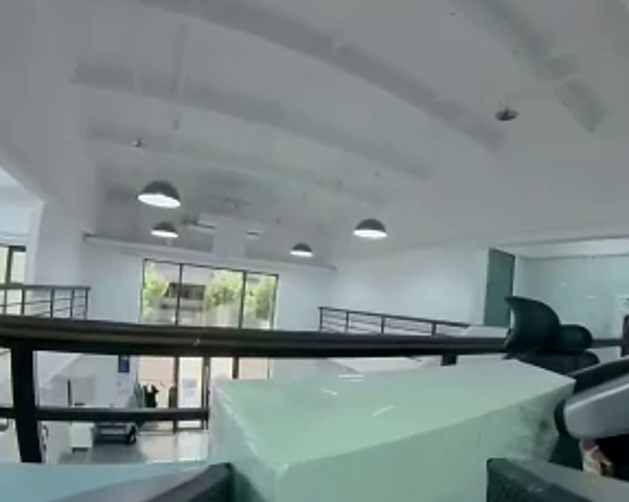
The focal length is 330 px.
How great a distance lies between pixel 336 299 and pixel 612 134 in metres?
6.19

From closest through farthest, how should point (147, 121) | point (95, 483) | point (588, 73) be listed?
point (95, 483)
point (588, 73)
point (147, 121)

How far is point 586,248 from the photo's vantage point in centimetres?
451.9

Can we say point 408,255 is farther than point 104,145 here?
Yes

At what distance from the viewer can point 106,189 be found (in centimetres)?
655.7

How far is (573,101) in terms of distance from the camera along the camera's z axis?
312.0cm

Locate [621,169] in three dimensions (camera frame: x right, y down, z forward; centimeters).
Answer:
(367.8, -118.0, 306.5)

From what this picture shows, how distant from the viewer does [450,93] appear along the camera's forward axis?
386.0 centimetres

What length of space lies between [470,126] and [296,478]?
517.0 centimetres

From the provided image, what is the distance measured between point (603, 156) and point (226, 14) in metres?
4.64

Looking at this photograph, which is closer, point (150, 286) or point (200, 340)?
point (200, 340)

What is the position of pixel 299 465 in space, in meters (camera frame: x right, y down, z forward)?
(-0.007, 0.068, 0.092)

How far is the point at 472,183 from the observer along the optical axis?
201.42 inches

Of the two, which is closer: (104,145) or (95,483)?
(95,483)

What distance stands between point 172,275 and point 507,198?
6510 millimetres

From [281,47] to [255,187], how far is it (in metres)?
3.57

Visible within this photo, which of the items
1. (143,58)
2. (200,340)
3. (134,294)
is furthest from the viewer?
(134,294)

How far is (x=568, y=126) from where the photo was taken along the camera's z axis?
3.63 metres

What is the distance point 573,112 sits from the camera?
3151 millimetres

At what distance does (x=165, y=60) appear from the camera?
370.8 centimetres

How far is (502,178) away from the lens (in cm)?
461.9

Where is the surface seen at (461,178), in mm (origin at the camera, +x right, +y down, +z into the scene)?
(2466, -1308, 5341)

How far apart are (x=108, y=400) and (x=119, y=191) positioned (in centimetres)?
458.3
